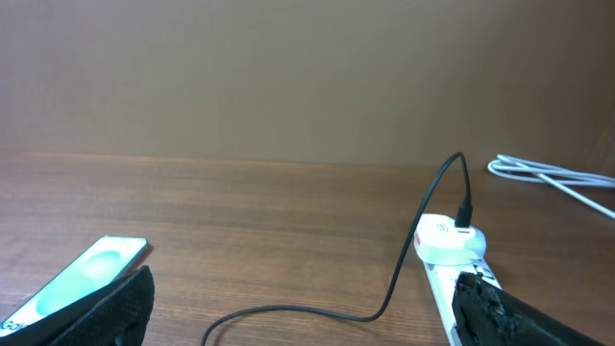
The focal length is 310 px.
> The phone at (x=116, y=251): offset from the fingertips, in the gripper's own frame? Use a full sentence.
Move the gripper 23.0 cm left, 17.3 cm down and 22.9 cm forward.
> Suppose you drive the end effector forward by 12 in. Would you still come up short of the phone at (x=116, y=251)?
No.
